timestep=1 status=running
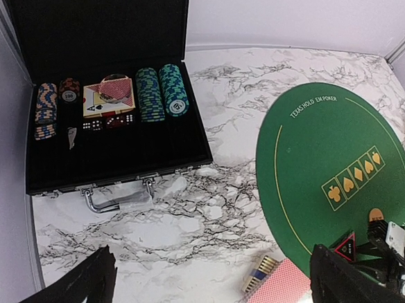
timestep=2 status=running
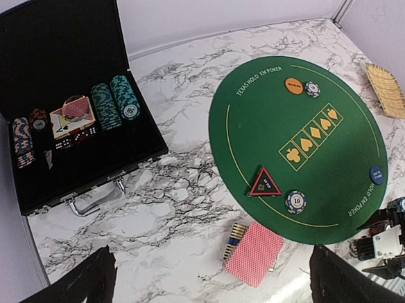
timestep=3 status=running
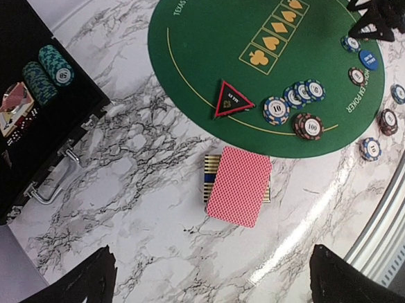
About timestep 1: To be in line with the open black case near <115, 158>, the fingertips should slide 14.9 cm to the left.
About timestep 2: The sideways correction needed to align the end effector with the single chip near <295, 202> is 15.8 cm to the right.
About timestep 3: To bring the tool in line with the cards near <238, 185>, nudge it right.
